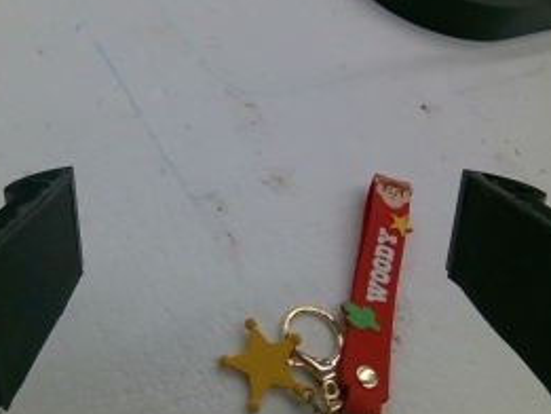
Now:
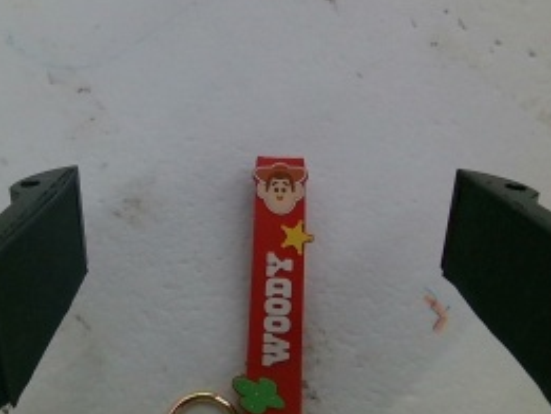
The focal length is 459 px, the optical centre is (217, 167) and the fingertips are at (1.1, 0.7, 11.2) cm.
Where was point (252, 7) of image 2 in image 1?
[371, 97]
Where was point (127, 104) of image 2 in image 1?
[280, 123]
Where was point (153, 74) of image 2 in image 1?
[299, 112]
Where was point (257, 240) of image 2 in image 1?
[374, 219]
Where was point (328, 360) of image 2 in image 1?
[410, 320]
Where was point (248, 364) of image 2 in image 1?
[354, 297]
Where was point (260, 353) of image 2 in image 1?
[365, 291]
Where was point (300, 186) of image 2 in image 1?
[407, 196]
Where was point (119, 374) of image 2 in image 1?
[253, 279]
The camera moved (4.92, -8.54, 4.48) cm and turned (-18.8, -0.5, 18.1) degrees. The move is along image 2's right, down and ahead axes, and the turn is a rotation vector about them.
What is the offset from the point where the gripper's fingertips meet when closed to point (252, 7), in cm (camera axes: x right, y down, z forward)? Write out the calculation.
Match in image 1: (371, 97)
Lens distortion: small
Without the rotation = (371, 97) rotated by (18.8, 0.5, -18.1) degrees = (337, -124)
Parallax in y = -124 − 7 = -131 px
Pixels from centre = -124 − 167 = -291 px
Depth = (focal length × move down − pixels from centre × move ahead) / parallax = (459 × (-8.54) − (-291) × 4.48) / (-131) = (-3919.86 − (-1303.68)) / (-131) = -2616.18 / (-131) = 20.0 cm
Right of the camera = (x − centre x) × depth / focal length = (252 − 217) × 20.0 / 459 = 1.5 cm
Down from the camera = (y − centre y) × depth / focal length = (7 − 167) × 20.0 / 459 = -7.0 cm
From the fingertips = (right, down, depth) − fingertips = (1.5, -7.0, 20.0) − (1.1, 0.7, 11.2) = (0.4, -7.7, 8.8) cm
Between the fingers? no
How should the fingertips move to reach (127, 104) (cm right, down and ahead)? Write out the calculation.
Match in image 1: (280, 123)
Lens distortion: small
Without the rotation = (280, 123) rotated by (18.8, 0.5, -18.1) degrees = (247, -58)
Parallax in y = -58 − 104 = -162 px
Pixels from centre = -58 − 167 = -225 px
Depth = (focal length × move down − pixels from centre × move ahead) / parallax = (459 × (-8.54) − (-225) × 4.48) / (-162) = (-3919.86 − (-1008)) / (-162) = -2911.86 / (-162) = 18.0 cm
Right of the camera = (x − centre x) × depth / focal length = (127 − 217) × 18.0 / 459 = -3.5 cm
Down from the camera = (y − centre y) × depth / focal length = (104 − 167) × 18.0 / 459 = -2.5 cm
From the fingertips = (right, down, depth) − fingertips = (-3.5, -2.5, 18.0) − (1.1, 0.7, 11.2) = (-4.6, -3.2, 6.8) cm
Between the fingers? no
